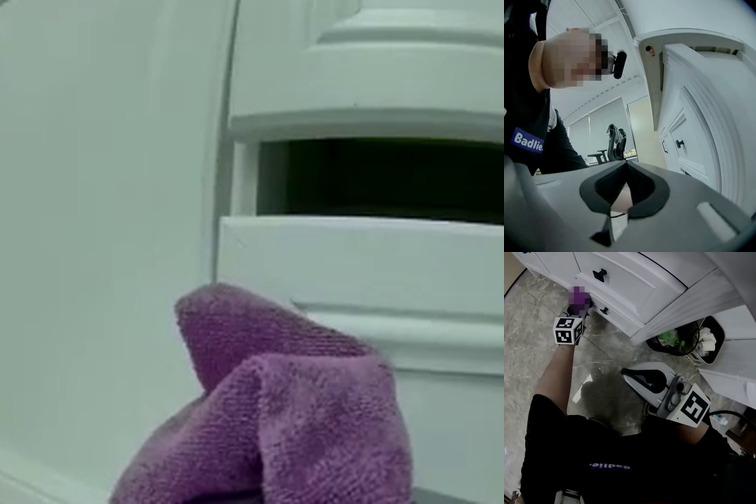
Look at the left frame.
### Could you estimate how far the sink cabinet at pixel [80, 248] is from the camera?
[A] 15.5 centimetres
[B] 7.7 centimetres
[A]

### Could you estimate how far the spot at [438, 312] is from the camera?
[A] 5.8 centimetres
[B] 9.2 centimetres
[B]

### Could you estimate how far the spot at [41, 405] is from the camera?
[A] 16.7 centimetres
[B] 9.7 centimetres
[A]

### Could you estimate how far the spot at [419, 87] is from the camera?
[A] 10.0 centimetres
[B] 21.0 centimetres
[A]

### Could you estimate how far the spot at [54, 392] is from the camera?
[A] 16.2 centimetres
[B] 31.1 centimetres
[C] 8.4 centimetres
[A]

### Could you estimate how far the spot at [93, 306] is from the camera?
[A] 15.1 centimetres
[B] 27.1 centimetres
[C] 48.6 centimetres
[A]

